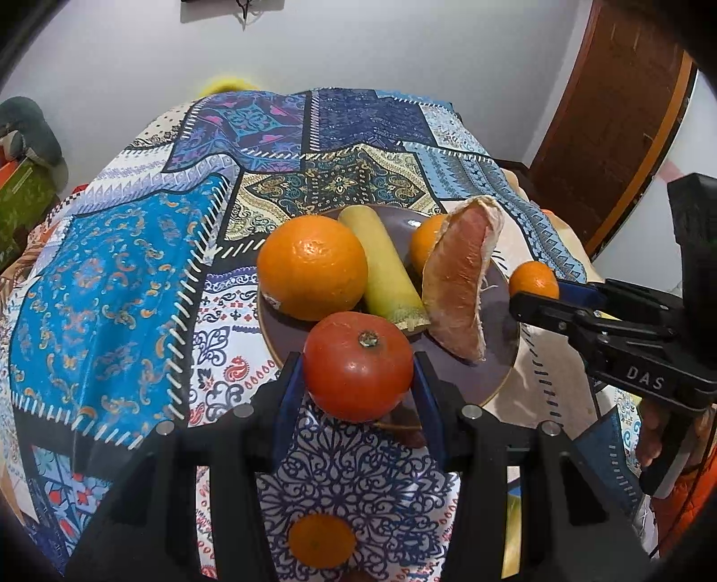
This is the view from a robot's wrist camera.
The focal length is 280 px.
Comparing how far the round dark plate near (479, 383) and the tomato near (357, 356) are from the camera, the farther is the round dark plate.
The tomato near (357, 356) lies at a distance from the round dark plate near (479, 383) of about 4.2 in.
